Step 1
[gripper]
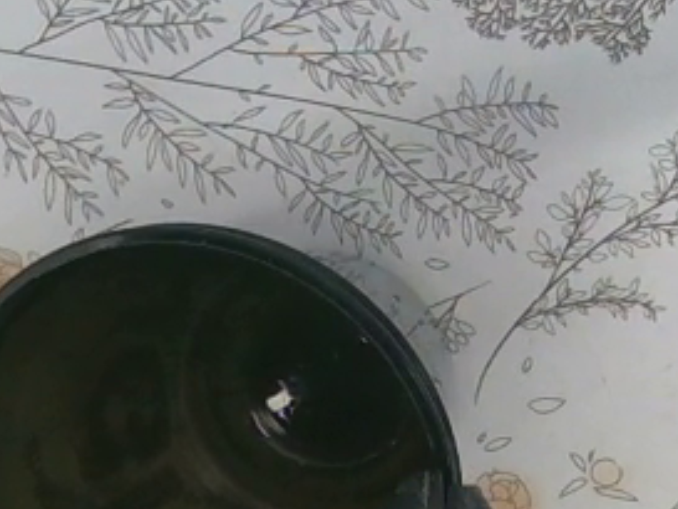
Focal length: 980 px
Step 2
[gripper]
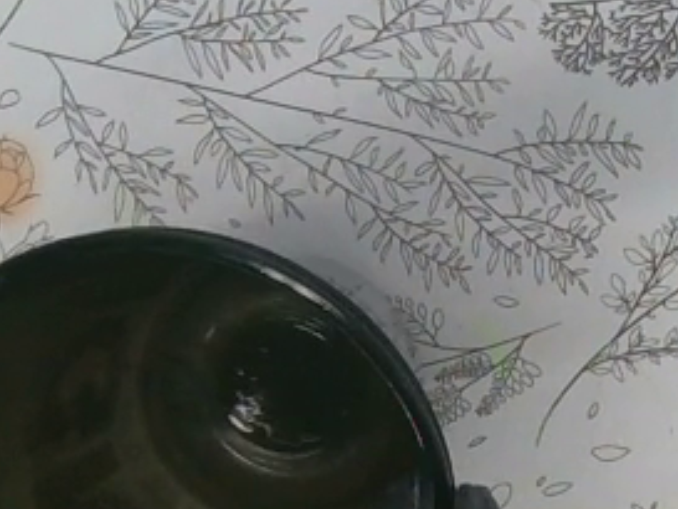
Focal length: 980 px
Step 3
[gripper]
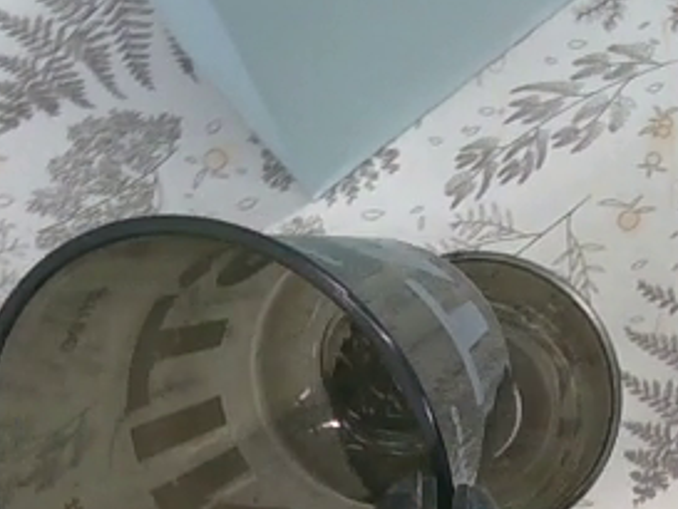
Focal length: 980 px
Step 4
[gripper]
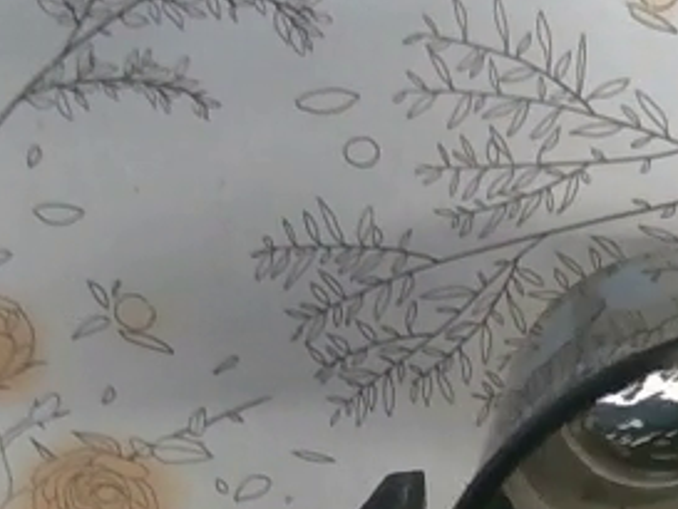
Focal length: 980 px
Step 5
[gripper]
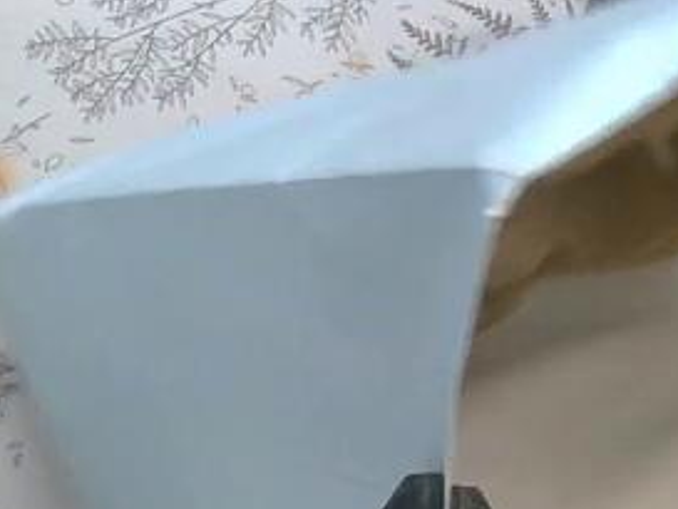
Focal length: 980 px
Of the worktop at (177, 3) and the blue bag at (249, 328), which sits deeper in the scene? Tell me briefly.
The worktop, I'd say.
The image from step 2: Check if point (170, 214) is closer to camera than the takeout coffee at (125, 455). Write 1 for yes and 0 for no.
0
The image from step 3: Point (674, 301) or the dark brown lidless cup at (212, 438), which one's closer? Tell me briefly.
The nearer one is the dark brown lidless cup at (212, 438).
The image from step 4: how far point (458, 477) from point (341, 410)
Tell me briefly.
That's roughly 2.9 centimeters.
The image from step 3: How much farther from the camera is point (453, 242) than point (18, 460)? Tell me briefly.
Something like 21.7 centimeters.
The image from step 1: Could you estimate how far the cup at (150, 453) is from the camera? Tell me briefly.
Its depth is about 19.8 centimeters.
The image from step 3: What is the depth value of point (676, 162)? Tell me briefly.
Close to 39.8 centimeters.
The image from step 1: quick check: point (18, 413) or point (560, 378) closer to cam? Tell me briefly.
I'd say point (18, 413).
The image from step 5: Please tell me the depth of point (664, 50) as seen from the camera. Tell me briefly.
Maybe 11.9 centimeters.
